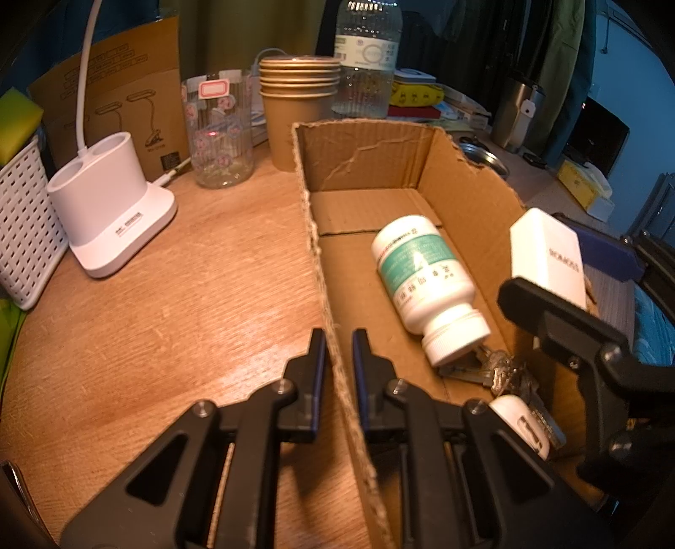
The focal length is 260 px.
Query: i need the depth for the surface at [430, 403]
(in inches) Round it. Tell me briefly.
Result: The surface at [430, 403] appears at a camera distance of 3 inches.
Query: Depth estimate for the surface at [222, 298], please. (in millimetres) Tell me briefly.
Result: The surface at [222, 298] sits 145 millimetres from the camera.
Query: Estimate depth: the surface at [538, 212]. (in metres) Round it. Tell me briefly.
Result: In this image, the depth of the surface at [538, 212] is roughly 0.08 metres.
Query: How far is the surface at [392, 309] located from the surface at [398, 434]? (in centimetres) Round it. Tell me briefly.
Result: Measured point to point, the surface at [392, 309] and the surface at [398, 434] are 9 centimetres apart.
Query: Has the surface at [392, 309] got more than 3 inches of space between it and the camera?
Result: yep
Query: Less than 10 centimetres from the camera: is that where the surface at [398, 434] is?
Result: yep
